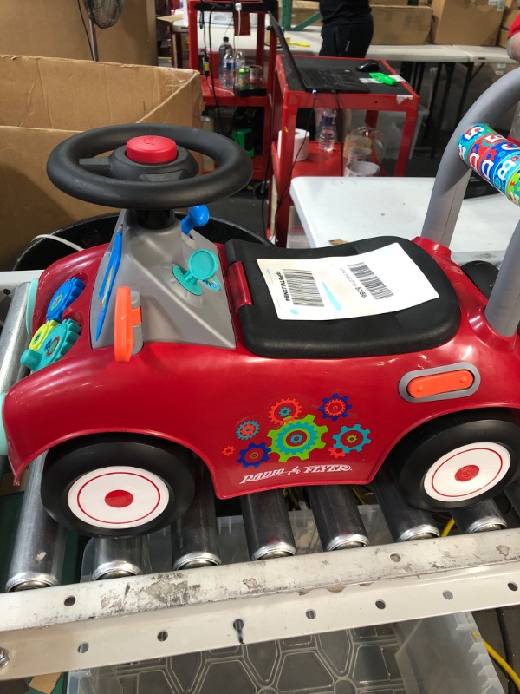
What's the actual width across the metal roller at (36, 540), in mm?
57 millimeters
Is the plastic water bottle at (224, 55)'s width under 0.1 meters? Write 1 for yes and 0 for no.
1
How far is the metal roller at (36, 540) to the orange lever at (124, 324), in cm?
Straight line: 29.9 centimeters.
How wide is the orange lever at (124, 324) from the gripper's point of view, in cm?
Looks like 2.5 centimeters.
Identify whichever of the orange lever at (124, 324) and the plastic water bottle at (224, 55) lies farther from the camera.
The plastic water bottle, by depth.
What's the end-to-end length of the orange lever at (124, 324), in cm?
I'd guess 7.6 centimeters.
